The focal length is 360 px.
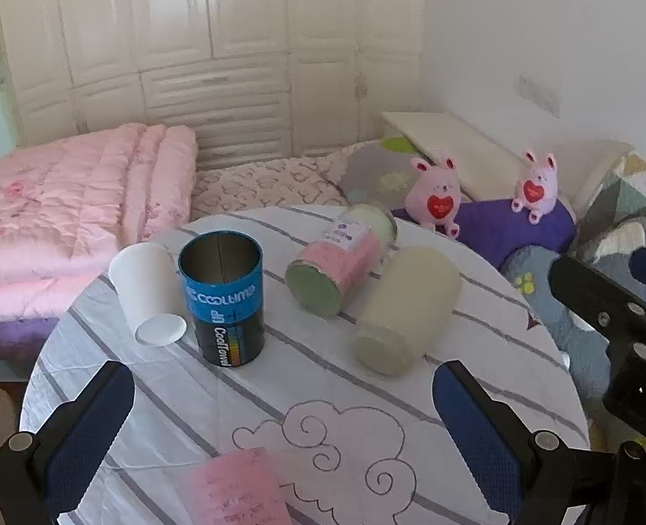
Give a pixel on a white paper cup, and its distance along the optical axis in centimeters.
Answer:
(147, 296), 29.9 centimeters

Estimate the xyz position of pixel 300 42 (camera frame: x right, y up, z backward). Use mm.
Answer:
(-86, 1139, -1638)

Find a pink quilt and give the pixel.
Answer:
(53,225)

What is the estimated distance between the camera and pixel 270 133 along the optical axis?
191.8 cm

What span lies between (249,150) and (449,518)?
78.20 inches

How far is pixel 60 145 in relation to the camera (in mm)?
1164

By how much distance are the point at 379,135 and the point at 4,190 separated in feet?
6.365

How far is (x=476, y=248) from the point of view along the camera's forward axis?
753 mm

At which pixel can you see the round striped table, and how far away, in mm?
(436,471), 239 mm

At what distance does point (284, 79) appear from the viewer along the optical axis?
68.66 inches

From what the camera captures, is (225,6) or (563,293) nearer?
(563,293)

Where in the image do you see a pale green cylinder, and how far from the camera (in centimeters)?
[406,311], 29.3 centimeters

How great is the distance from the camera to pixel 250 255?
287 mm

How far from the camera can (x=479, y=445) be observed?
79 mm

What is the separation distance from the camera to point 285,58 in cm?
167.5

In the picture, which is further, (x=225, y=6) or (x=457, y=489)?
(x=225, y=6)

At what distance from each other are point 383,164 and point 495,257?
616mm

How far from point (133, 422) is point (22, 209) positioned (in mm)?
950

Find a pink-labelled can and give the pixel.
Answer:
[341, 258]

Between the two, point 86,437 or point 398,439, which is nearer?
point 86,437

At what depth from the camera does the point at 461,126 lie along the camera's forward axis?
5.113ft

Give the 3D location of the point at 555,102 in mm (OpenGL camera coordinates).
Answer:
(859, 564, -1020)
